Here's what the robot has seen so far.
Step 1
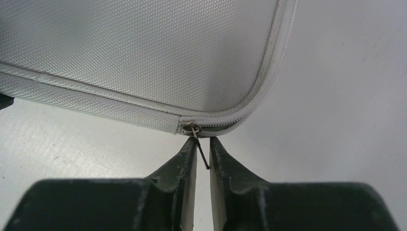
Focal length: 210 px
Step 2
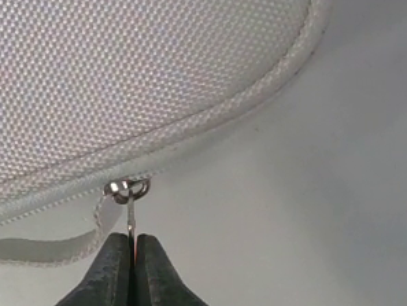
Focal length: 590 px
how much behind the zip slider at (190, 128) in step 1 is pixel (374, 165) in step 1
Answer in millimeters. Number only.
134

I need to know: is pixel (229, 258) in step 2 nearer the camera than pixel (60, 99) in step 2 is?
No

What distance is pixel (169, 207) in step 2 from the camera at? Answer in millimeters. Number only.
234

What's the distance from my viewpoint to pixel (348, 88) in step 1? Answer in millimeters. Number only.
246

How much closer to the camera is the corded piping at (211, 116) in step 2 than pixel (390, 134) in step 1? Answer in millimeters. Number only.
119

